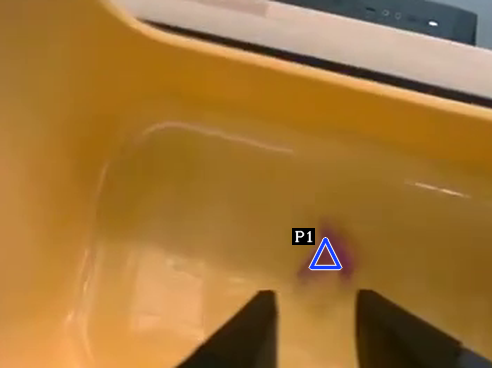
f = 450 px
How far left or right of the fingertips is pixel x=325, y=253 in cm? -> right: 0.7
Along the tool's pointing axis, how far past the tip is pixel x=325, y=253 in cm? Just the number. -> 6.0
